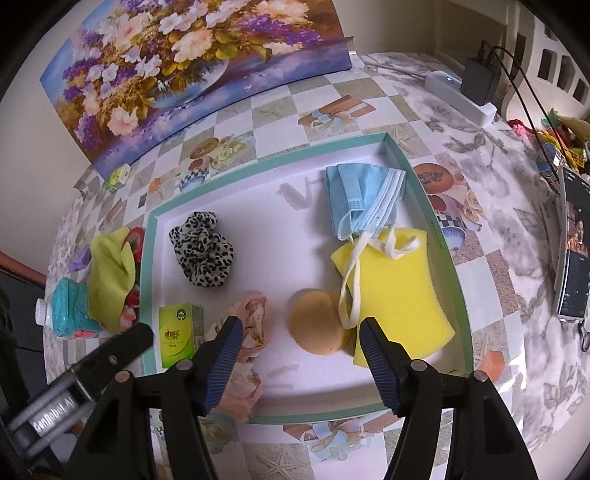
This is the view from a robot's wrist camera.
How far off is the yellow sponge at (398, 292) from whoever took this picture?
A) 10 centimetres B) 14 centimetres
B
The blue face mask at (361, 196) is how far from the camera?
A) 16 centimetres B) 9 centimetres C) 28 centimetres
A
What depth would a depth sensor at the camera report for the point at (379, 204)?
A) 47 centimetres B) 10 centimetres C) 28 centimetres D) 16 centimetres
D
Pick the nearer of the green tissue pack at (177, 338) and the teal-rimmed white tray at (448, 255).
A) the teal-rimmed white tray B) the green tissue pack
A
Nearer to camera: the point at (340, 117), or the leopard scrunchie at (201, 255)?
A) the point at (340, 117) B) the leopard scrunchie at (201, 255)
B
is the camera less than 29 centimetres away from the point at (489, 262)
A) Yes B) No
A
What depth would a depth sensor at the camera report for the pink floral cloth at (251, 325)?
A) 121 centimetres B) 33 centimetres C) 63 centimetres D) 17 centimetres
D
